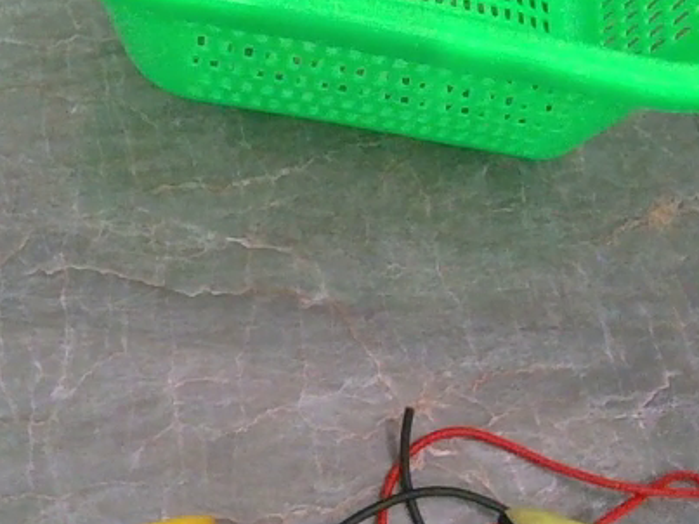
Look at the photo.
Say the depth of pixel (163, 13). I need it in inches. 7.0
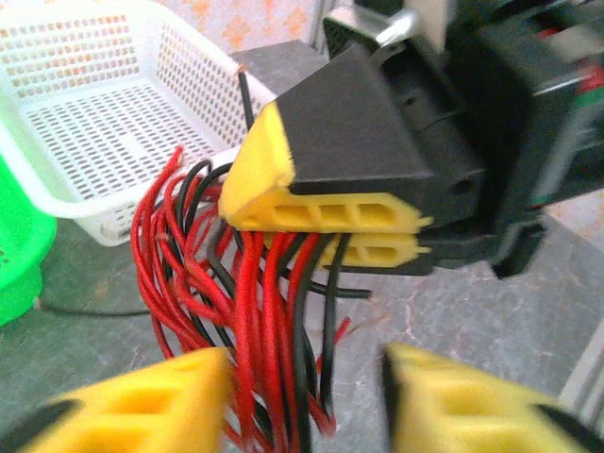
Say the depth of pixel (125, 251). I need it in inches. 15.2
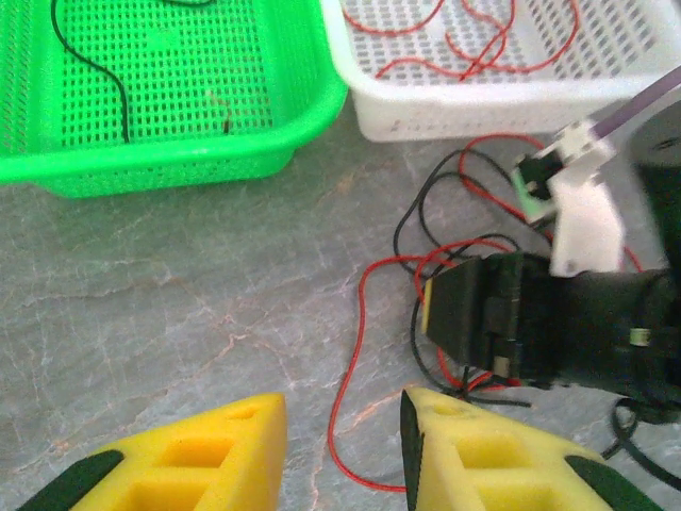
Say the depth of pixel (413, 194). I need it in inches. 13.9
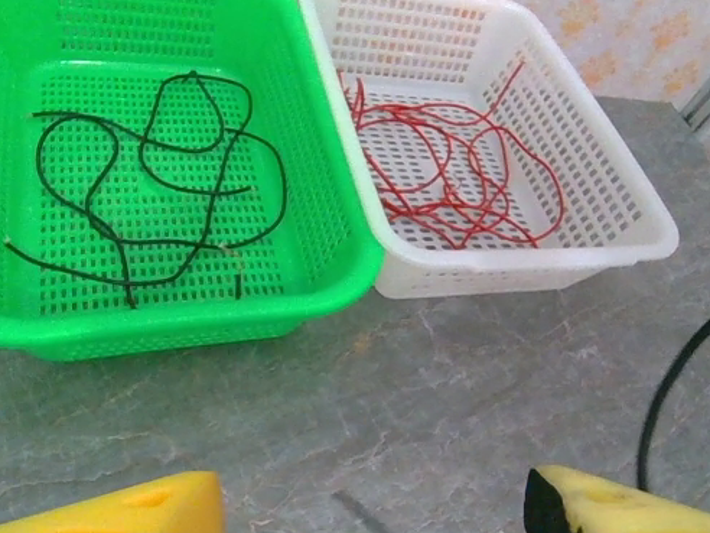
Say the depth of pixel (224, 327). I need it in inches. 12.4
